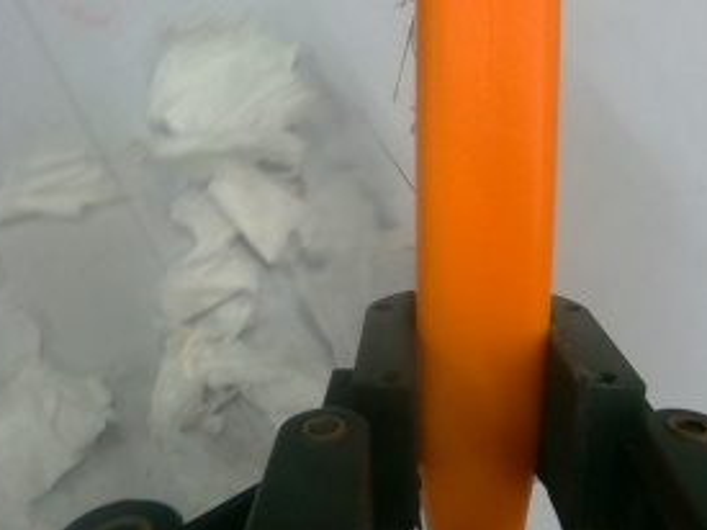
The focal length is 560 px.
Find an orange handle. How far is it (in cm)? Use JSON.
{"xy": [489, 39], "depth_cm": 8.0}
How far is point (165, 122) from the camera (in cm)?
20.9
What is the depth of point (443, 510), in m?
0.096
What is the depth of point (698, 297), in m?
0.216
